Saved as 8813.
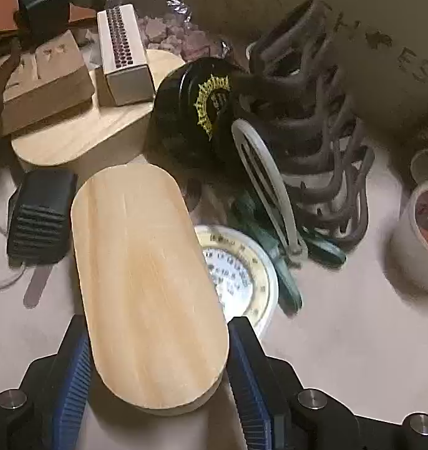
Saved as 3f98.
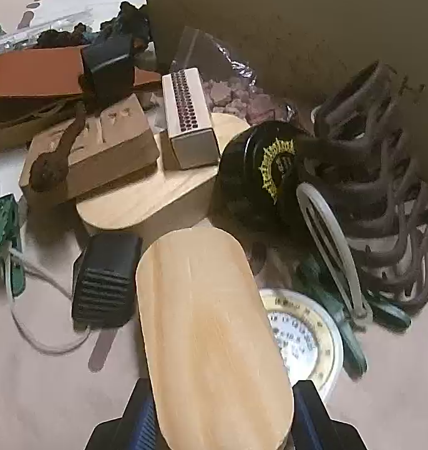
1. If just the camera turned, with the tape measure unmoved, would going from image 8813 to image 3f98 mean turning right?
No.
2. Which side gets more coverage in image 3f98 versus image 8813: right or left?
Left.
